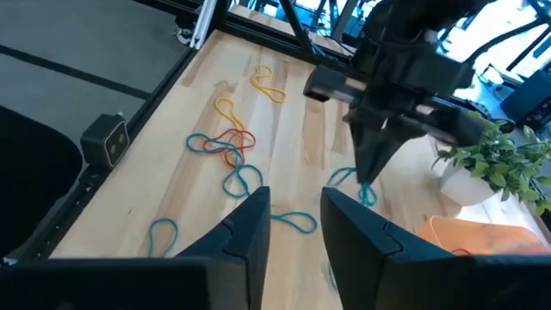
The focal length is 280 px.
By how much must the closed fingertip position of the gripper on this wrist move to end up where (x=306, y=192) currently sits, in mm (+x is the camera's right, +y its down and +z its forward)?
(37, 37, 291)

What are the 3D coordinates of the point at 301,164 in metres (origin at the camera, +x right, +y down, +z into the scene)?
(0.043, 0.018, 0.434)

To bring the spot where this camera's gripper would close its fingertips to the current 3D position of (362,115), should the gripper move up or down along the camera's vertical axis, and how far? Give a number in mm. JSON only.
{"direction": "up", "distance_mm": 56}

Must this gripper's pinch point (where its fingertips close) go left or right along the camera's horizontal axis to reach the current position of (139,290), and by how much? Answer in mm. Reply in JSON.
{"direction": "left", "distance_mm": 27}

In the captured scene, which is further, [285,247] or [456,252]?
[456,252]

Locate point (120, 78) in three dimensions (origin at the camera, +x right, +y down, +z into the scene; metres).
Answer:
(-0.873, -0.425, 1.597)

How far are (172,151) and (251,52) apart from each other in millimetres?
343

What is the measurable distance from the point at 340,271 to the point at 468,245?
430mm

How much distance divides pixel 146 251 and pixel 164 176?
0.310 ft

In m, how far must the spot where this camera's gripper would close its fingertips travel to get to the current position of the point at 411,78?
0.191

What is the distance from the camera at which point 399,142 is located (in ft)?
0.955

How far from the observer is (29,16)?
5.698 feet

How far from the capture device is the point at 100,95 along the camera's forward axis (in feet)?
4.844

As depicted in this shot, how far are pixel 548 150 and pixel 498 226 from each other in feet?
0.419

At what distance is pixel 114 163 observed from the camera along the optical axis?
0.323m

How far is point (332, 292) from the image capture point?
0.314 meters

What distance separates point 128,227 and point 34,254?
0.255ft

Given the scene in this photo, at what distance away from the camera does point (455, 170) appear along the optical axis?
456 mm

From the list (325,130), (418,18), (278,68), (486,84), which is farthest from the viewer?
(486,84)

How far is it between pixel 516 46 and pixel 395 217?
455.4 centimetres

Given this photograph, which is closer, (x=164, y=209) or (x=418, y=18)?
(x=418, y=18)

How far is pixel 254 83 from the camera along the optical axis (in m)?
0.541

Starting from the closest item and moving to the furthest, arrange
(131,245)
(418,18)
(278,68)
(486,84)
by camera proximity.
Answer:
(418,18) < (131,245) < (278,68) < (486,84)

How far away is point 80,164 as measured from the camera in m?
0.321

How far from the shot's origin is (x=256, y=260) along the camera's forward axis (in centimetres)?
6.9

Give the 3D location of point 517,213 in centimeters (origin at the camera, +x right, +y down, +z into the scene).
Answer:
(45.7, 11.3, 52.0)

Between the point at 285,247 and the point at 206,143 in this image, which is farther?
the point at 206,143
